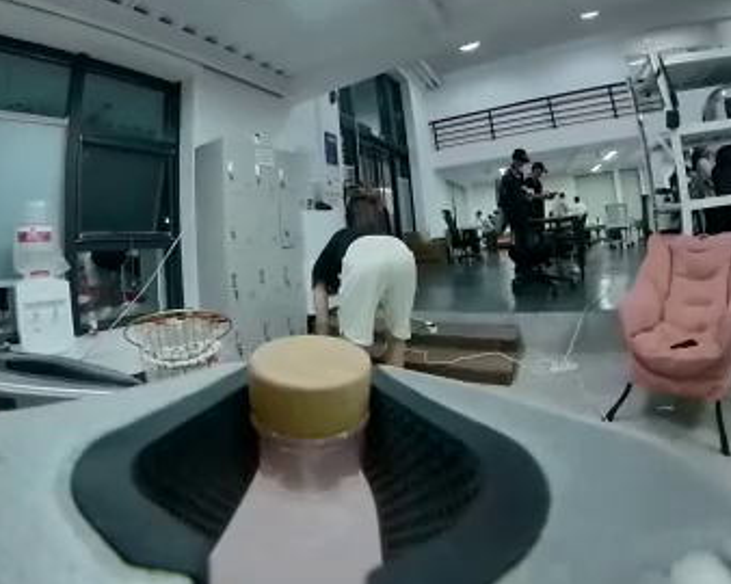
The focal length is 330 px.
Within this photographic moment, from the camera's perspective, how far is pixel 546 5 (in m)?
1.860

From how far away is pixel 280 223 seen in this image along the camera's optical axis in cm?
269.9

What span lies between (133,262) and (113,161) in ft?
2.831

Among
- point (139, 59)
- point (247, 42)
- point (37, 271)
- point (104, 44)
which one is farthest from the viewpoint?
point (247, 42)

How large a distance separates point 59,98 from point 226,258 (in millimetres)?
1868

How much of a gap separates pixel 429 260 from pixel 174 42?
5100 millimetres

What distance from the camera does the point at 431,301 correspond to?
3.265m

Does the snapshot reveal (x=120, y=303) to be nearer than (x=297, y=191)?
Yes

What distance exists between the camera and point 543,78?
189.12 inches

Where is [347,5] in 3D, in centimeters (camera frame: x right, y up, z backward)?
(-8.3, 220.7, -193.7)

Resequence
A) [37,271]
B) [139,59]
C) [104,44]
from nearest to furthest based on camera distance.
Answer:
1. [37,271]
2. [104,44]
3. [139,59]

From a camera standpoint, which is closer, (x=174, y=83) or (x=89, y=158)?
(x=89, y=158)

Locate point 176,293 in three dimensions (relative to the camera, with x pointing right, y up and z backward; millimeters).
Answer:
(-1641, -69, -2628)

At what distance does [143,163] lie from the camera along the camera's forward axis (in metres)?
2.248

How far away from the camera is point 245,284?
243.6cm

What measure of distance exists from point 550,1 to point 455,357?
9.410ft

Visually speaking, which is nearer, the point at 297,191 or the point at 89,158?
the point at 89,158

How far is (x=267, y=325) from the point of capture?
2.668m

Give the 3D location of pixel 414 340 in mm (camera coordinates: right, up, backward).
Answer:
(374, -378, -2600)

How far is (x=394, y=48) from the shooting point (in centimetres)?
247.4

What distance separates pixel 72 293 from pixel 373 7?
3267 mm

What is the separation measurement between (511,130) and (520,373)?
487.8 centimetres

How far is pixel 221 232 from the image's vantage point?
7.449 feet
